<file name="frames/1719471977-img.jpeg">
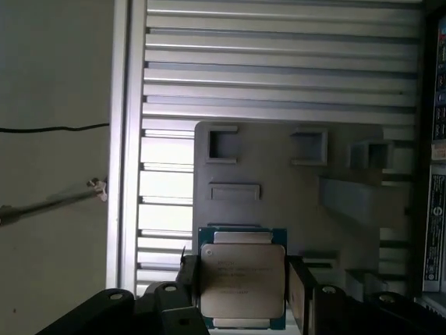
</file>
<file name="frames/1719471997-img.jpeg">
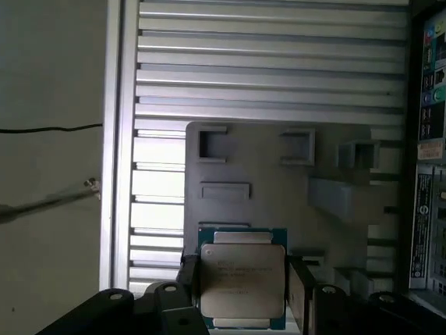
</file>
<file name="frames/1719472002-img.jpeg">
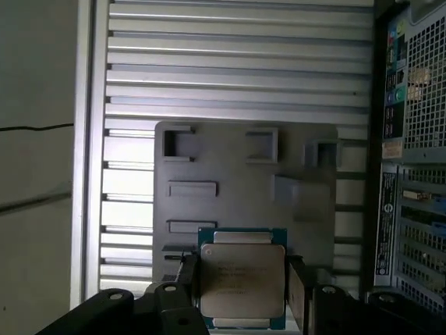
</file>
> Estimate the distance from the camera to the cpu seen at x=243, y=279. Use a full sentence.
In this image, the depth of the cpu seen at x=243, y=279 is roughly 6.1 in.
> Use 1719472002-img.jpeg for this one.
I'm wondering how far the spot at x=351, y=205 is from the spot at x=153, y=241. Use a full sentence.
Between the spot at x=153, y=241 and the spot at x=351, y=205, the distance is 9.6 in.
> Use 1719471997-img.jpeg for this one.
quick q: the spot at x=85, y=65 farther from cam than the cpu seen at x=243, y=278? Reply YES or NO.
YES
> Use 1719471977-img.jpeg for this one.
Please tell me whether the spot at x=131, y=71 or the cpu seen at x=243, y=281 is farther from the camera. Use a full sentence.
For the spot at x=131, y=71 versus the cpu seen at x=243, y=281, the deeper object is the spot at x=131, y=71.
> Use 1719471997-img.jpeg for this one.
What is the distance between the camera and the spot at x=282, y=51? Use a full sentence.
The depth of the spot at x=282, y=51 is 14.4 in.
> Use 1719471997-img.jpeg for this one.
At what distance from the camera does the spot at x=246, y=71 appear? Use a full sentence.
Measured from the camera, the spot at x=246, y=71 is 14.5 in away.
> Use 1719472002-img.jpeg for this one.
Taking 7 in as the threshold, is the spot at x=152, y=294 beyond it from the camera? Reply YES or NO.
NO
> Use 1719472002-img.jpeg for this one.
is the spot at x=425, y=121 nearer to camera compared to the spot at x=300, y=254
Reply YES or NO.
YES
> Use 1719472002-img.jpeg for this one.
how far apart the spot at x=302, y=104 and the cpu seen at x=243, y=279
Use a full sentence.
The Euclidean distance from the spot at x=302, y=104 to the cpu seen at x=243, y=279 measures 10.6 in.
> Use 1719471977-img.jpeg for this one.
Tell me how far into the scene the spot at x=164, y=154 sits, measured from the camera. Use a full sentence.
In camera coordinates, the spot at x=164, y=154 has a depth of 14.3 in.
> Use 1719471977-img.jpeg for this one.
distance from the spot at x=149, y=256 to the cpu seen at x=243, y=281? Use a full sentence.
Between the spot at x=149, y=256 and the cpu seen at x=243, y=281, the distance is 9.3 in.
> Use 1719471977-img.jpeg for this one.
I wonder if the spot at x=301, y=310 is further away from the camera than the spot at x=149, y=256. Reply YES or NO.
NO
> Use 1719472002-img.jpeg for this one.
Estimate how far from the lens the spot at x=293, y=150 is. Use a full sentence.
The camera is separated from the spot at x=293, y=150 by 14.5 in.
